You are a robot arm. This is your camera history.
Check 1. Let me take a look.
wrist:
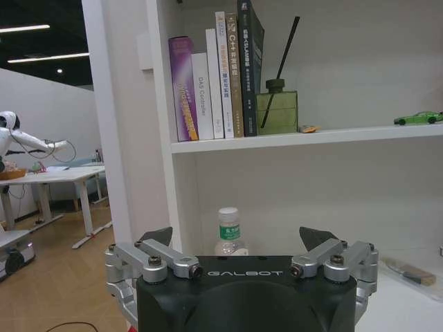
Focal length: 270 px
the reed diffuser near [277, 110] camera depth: 591 mm.
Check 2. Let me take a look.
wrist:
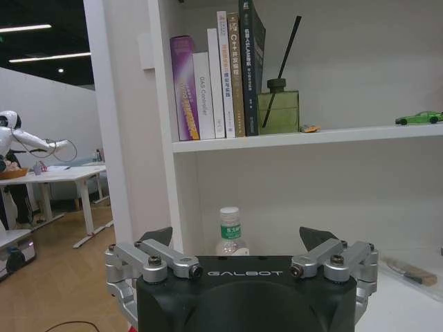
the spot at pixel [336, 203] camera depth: 741 mm.
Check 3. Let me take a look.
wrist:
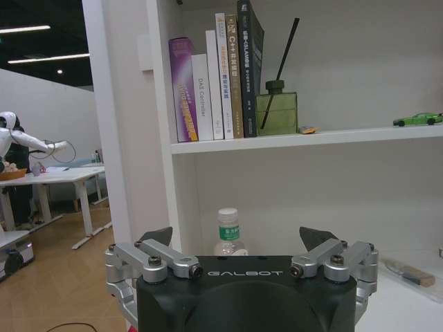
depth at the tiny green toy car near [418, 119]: 532 mm.
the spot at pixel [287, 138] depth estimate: 490 mm.
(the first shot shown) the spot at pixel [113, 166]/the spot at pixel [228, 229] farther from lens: The spot at pixel [113, 166].
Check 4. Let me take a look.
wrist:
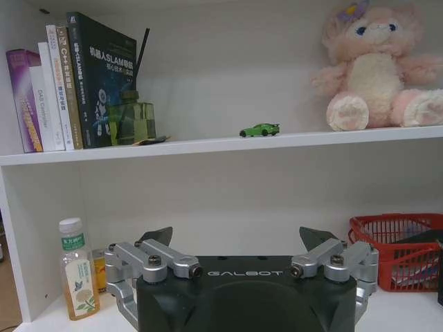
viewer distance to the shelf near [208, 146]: 474 mm.
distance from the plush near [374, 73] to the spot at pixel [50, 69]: 638 mm.
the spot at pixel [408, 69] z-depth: 541 mm.
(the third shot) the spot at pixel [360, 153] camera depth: 716 mm.
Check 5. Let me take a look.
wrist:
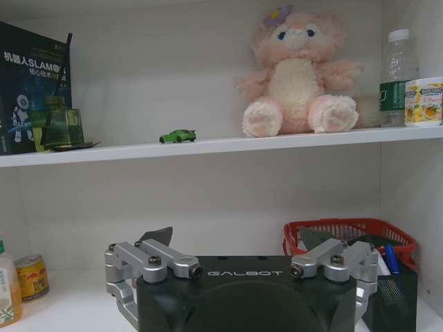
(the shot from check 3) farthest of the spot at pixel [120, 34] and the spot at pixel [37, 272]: The spot at pixel [37, 272].
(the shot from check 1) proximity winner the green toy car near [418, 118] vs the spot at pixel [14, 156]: The green toy car near [418, 118].
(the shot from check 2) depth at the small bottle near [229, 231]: 540 mm.
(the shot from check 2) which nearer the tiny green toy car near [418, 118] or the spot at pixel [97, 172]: The tiny green toy car near [418, 118].
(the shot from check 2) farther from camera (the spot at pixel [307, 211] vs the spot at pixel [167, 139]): The spot at pixel [307, 211].
